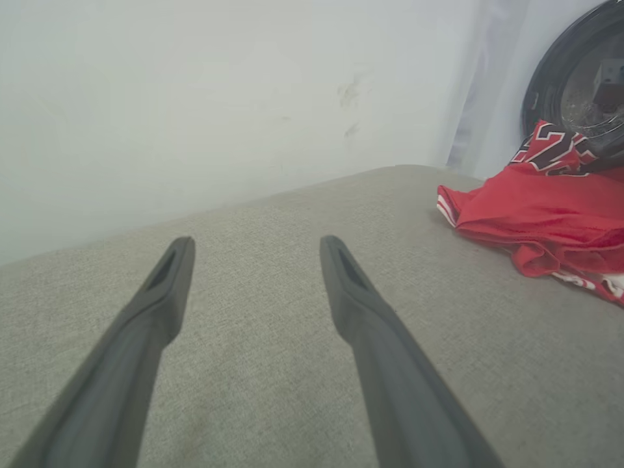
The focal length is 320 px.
In terms of distance to the camera, which is greater: the surface at (272, 283) or the surface at (58, 177)?

the surface at (58, 177)

Work out how far the surface at (391, 259) is from the camera's viewpoint. In inches, please.

12.5 inches

I'd like to know the distance between the surface at (416, 227) and the surface at (488, 236). In inches, please.

2.8 inches

How far does the surface at (488, 236) lie from the point of view of this shot? In inches, please.

13.5 inches

Depth estimate for the surface at (416, 227), please. In inches, please.

15.1 inches

Which is nearer to us in this shot, the surface at (27, 134) or the surface at (126, 249)?

the surface at (126, 249)

Can you estimate how far the surface at (58, 177) is from the surface at (391, 259)? In inches, please.

18.4 inches

